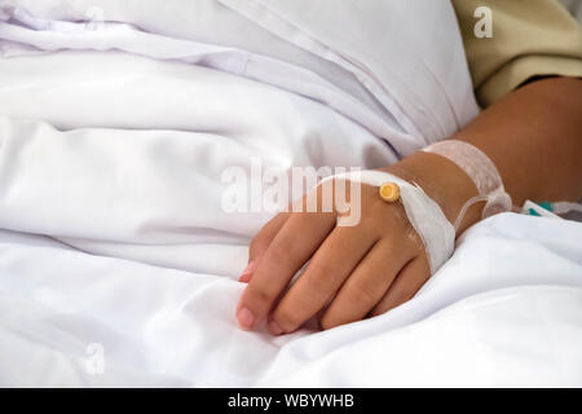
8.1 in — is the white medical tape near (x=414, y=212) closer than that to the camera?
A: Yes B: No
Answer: B: No
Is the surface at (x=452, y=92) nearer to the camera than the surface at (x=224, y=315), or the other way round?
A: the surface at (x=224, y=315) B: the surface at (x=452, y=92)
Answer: A: the surface at (x=224, y=315)
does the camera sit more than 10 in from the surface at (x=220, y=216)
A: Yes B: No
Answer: A: Yes
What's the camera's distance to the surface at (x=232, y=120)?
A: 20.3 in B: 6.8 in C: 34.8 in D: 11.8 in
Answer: A: 20.3 in
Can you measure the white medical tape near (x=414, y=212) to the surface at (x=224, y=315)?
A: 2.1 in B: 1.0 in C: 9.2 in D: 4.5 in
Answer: D: 4.5 in
